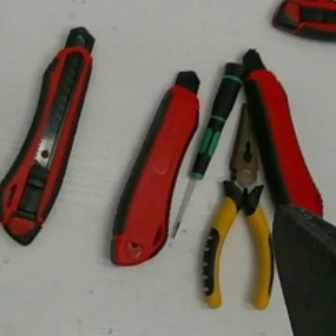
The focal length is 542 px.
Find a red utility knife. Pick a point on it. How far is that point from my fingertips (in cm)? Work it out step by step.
Where the fingertips would meet: pixel (109, 216), depth ≈ 14.9 cm
Red utility knife: pixel (155, 170), depth ≈ 38.8 cm
Ahead = object depth − fingertip depth = 38.8 − 14.9 = 23.9 cm
Right of the fingertips ≈ 2.4 cm
Down from the fingertips ≈ -0.7 cm
Total distance = √(ahead² + right² + down²) = √(23.9² + 2.4² + (-0.7)²) = 24.0 cm
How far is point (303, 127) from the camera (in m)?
0.453
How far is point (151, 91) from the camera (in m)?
0.415
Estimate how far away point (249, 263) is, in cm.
42.2
